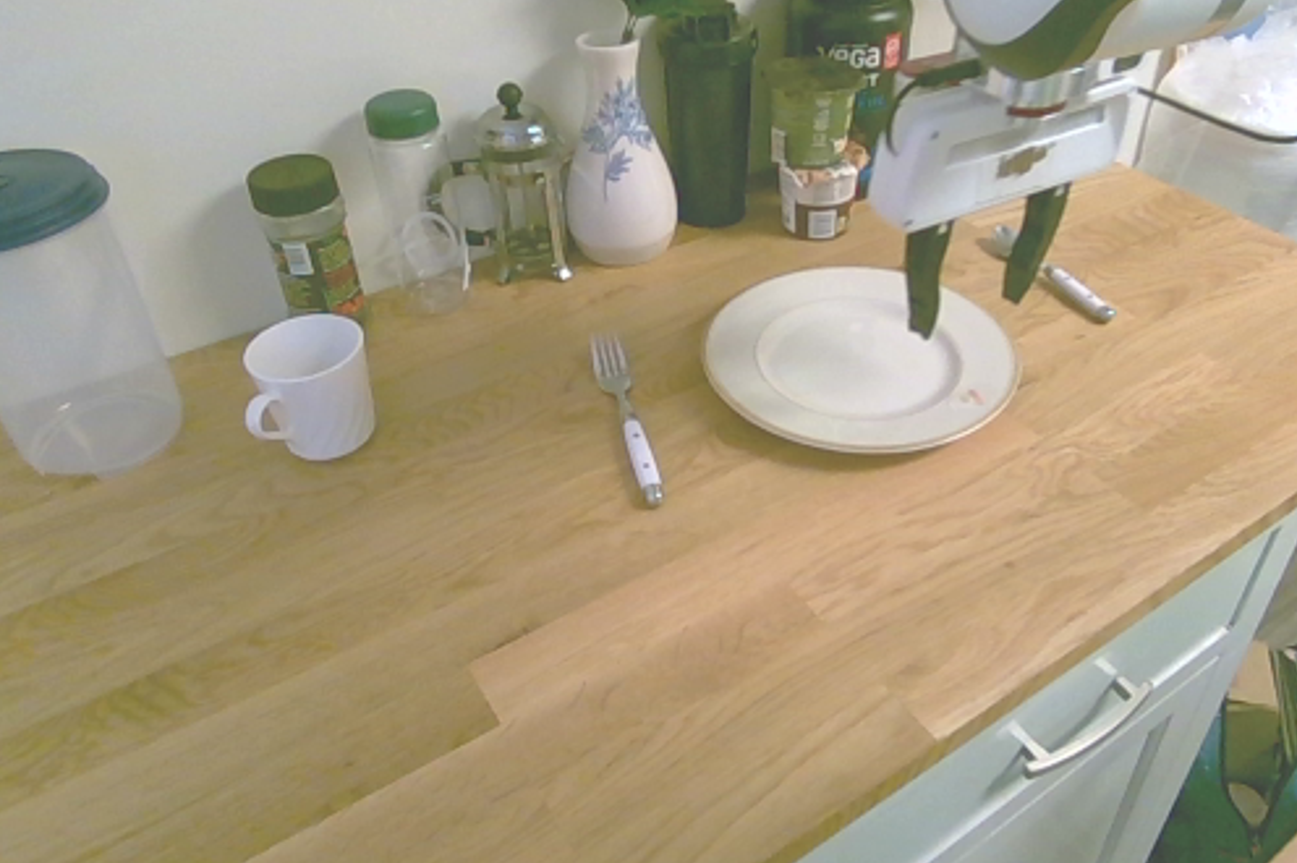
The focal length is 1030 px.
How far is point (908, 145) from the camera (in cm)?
60.8
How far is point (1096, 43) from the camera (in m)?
0.474
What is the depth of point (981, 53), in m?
0.498
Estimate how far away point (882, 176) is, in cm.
63.0
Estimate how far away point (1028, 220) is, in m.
0.725
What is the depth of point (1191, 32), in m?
0.509
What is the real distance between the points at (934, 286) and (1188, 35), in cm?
23.0
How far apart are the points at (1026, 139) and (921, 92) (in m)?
0.095
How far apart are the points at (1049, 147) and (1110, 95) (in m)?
0.051
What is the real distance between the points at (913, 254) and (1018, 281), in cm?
10.7
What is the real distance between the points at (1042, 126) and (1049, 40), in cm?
20.2
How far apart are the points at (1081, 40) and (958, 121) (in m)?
0.151
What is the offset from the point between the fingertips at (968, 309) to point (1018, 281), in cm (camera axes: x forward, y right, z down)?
0.4, 3.7, -2.1
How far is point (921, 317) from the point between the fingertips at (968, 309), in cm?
5.0
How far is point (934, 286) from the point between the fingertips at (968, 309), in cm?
6.5
